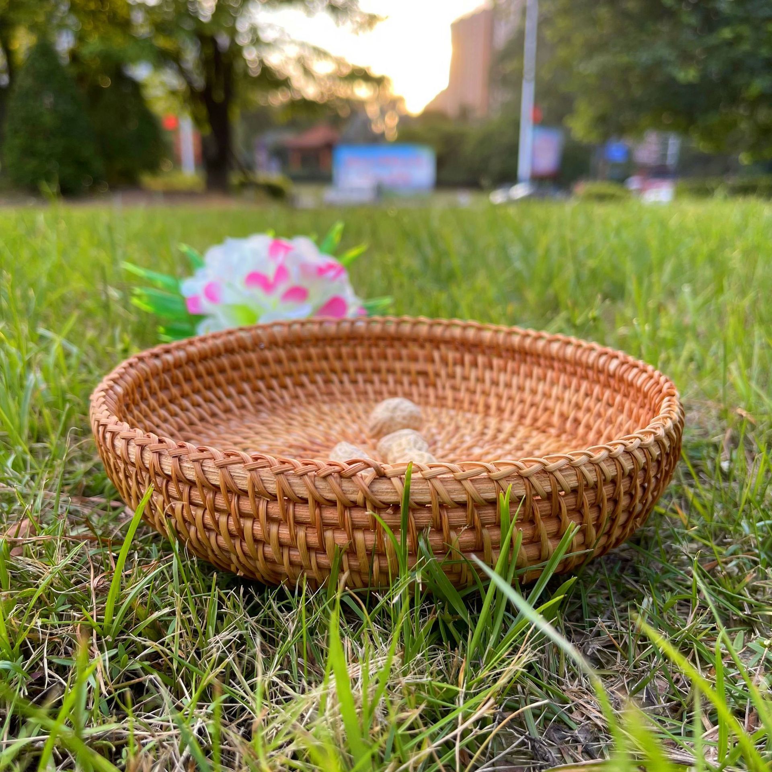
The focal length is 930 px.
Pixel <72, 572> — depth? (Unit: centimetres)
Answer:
31.7
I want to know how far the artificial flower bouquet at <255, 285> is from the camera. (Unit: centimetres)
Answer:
45.1
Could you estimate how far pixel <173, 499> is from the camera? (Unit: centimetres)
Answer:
29.8
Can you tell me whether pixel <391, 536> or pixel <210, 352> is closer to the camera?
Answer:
pixel <391, 536>
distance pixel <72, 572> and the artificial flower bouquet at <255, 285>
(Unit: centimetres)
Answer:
18.1
